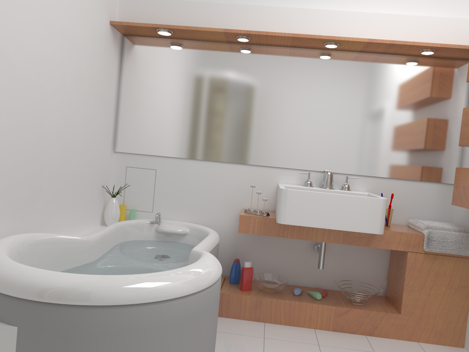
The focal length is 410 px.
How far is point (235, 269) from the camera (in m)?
2.942
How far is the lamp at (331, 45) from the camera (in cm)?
280.9
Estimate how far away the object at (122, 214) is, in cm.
312.3
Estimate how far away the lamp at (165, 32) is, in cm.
287.4
